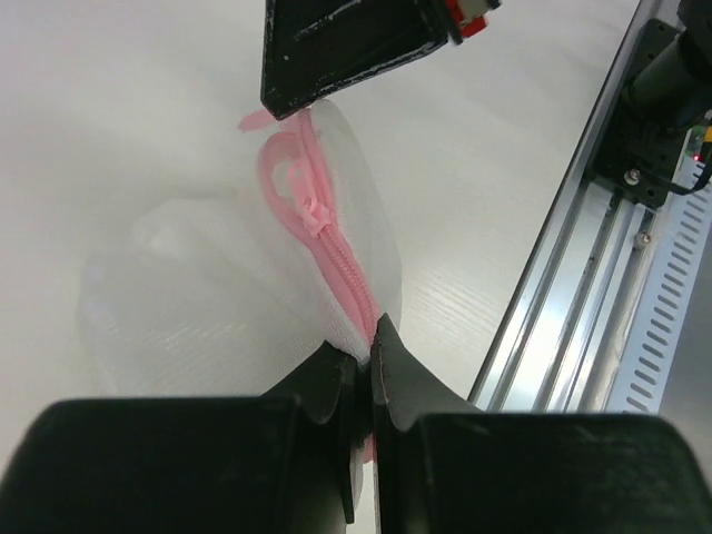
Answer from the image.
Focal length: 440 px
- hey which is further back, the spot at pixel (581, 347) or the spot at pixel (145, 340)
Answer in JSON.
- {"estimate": "spot at pixel (581, 347)"}
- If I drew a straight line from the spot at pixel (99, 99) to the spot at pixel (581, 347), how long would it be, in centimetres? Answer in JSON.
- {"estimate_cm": 40.5}
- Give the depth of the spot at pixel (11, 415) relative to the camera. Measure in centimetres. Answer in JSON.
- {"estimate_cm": 25.8}
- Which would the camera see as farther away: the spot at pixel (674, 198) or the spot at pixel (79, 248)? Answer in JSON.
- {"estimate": "spot at pixel (674, 198)"}
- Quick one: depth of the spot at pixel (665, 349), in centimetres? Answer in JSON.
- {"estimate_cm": 33.2}
